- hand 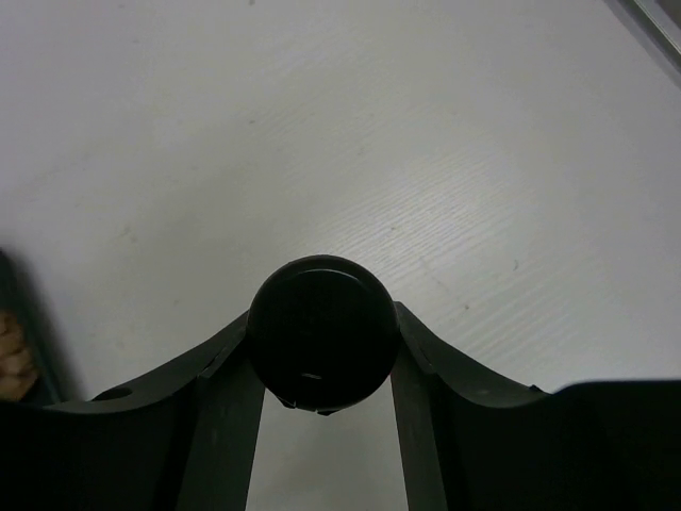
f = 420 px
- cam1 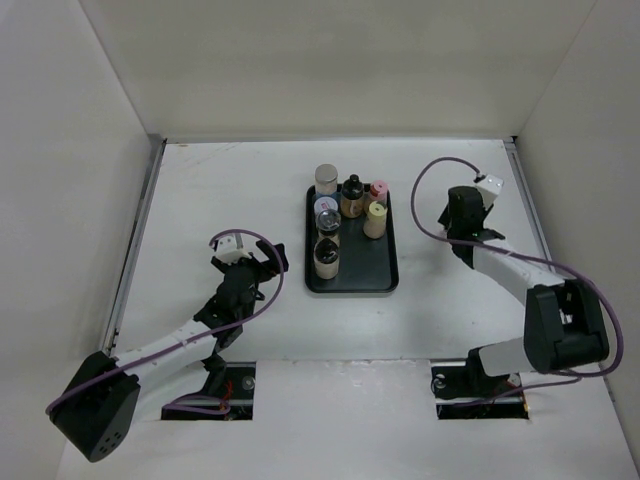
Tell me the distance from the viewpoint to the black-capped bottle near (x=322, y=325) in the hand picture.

roughly 108 mm

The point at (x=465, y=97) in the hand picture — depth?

roughly 256 mm

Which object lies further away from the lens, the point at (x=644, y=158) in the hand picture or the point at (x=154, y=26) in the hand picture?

the point at (x=154, y=26) in the hand picture

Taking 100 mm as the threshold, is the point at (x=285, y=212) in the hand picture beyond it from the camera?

yes

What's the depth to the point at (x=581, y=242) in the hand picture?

roughly 235 mm

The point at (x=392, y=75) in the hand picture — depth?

roughly 263 mm

